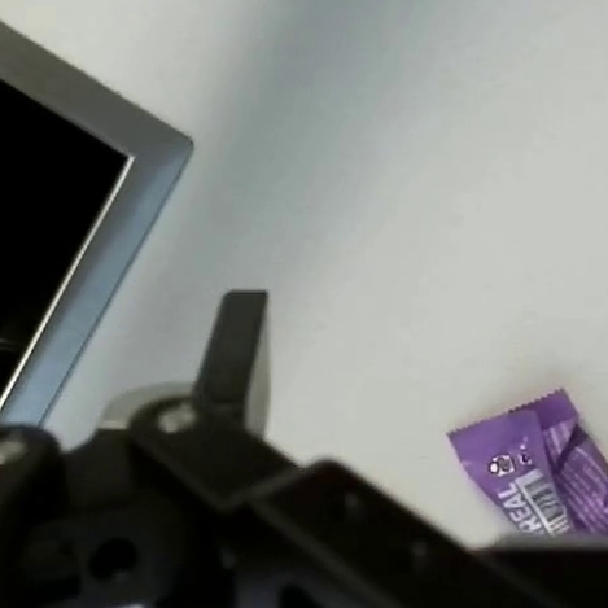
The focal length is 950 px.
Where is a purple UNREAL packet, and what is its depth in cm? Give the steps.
Location: (528, 455)
Edges: (511, 520), (599, 451)
Size in pixels = √((599 − 511)² + (520 − 451)²) = 112 px
True size ≈ 4.0 cm
Distance from the camera = focal length × true size / size in pixels = 950 × 4.0 / 112 = 33.9 cm
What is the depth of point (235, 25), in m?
0.322
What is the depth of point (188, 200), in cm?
34.1
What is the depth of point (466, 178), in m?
0.323
